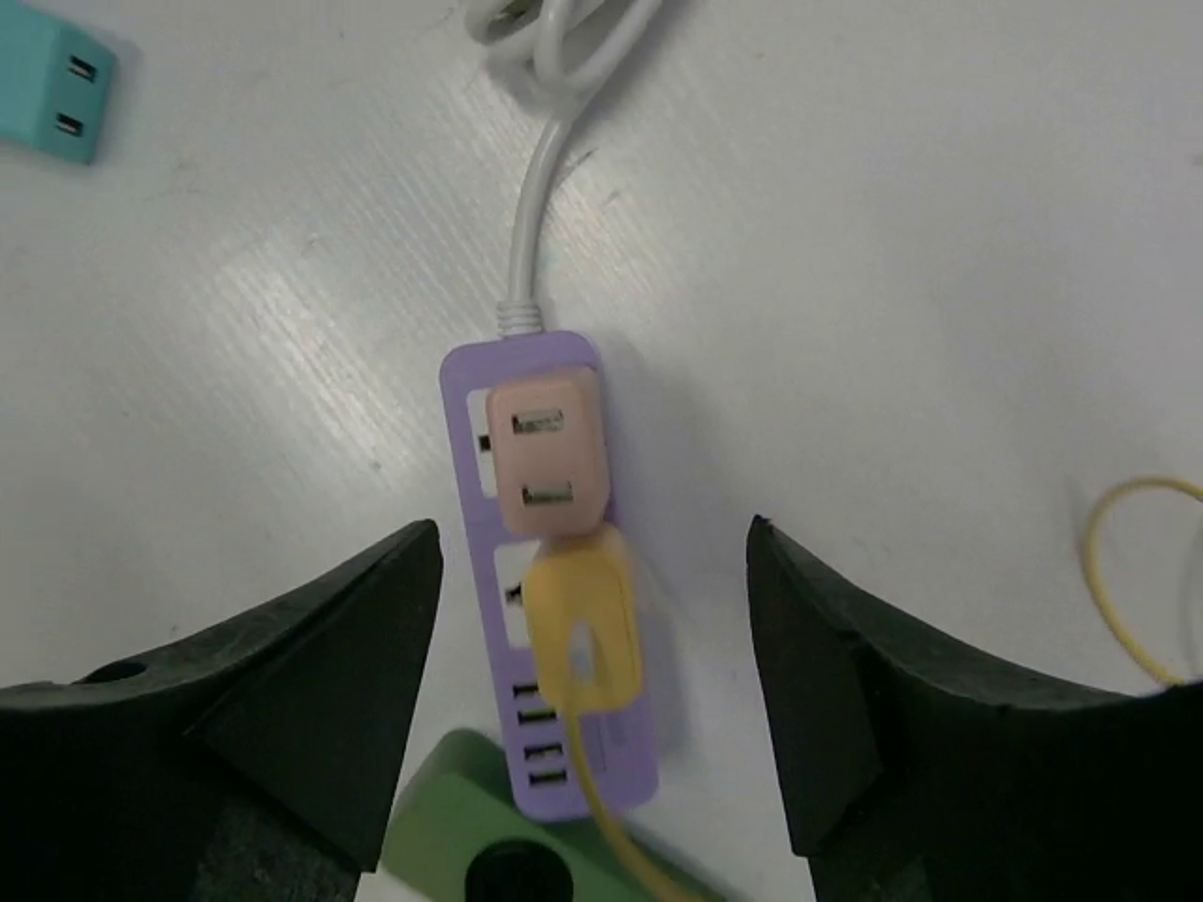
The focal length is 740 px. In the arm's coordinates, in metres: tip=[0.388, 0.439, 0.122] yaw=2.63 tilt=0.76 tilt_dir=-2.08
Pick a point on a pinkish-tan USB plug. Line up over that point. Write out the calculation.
Pinkish-tan USB plug: pixel (546, 418)
Going straight down, the gripper lands at: (597, 505)
Error right in the picture ≈ -0.012 m
Error up in the picture ≈ 0.022 m
Picture right, in the arm's axes = (cos(yaw), sin(yaw)) = (cos(2.63), sin(2.63)) = (-0.872, 0.490)
Picture up, in the arm's axes = (-sin(yaw), cos(yaw)) = (-0.490, -0.872)
Move = error right × picture right + error up × picture up = -0.012 × (-0.872, 0.490) + 0.022 × (-0.490, -0.872) = (0.000, -0.025) m
Goal = tip + move = (0.388, 0.439) + (0.000, -0.025) = (0.388, 0.414) m
Length of the move = √(0.000² + (-0.025)²) = 0.025 m
Lined up to begin with (within 0.02 m)? 0.025 ≥ 0.02, so no
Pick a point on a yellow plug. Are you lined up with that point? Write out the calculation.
Yellow plug: pixel (578, 583)
Going straight down, the gripper lands at: (597, 505)
Error right in the picture ≈ -0.006 m
Error up in the picture ≈ -0.020 m
Picture right, in the arm's axes = (cos(yaw), sin(yaw)) = (cos(2.63), sin(2.63)) = (-0.872, 0.490)
Picture up, in the arm's axes = (-sin(yaw), cos(yaw)) = (-0.490, -0.872)
Move = error right × picture right + error up × picture up = -0.006 × (-0.872, 0.490) + (-0.020) × (-0.490, -0.872) = (0.015, 0.015) m
Goal = tip + move = (0.388, 0.439) + (0.015, 0.015) = (0.403, 0.454) m
Length of the move = √(0.015² + 0.015²) = 0.021 m
Lined up (within 0.02 m)? 0.021 ≥ 0.02, so no
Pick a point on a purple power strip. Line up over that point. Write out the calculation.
Purple power strip: pixel (621, 743)
Going straight down, the gripper lands at: (597, 505)
Error right in the picture ≈ 0.005 m
Error up in the picture ≈ -0.088 m
Picture right, in the arm's axes = (cos(yaw), sin(yaw)) = (cos(2.63), sin(2.63)) = (-0.872, 0.490)
Picture up, in the arm's axes = (-sin(yaw), cos(yaw)) = (-0.490, -0.872)
Move = error right × picture right + error up × picture up = 0.005 × (-0.872, 0.490) + (-0.088) × (-0.490, -0.872) = (0.039, 0.079) m
Goal = tip + move = (0.388, 0.439) + (0.039, 0.079) = (0.427, 0.518) m
Length of the move = √(0.039² + 0.079²) = 0.088 m
Lined up to begin with (within 0.02 m)? 0.088 ≥ 0.02, so no
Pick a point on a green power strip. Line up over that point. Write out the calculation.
Green power strip: pixel (461, 844)
Going straight down, the gripper lands at: (597, 505)
Error right in the picture ≈ -0.049 m
Error up in the picture ≈ -0.126 m
Picture right, in the arm's axes = (cos(yaw), sin(yaw)) = (cos(2.63), sin(2.63)) = (-0.872, 0.490)
Picture up, in the arm's axes = (-sin(yaw), cos(yaw)) = (-0.490, -0.872)
Move = error right × picture right + error up × picture up = -0.049 × (-0.872, 0.490) + (-0.126) × (-0.490, -0.872) = (0.104, 0.086) m
Goal = tip + move = (0.388, 0.439) + (0.104, 0.086) = (0.492, 0.525) m
Length of the move = √(0.104² + 0.086²) = 0.135 m
Lined up to begin with (within 0.02 m)? 0.135 ≥ 0.02, so no
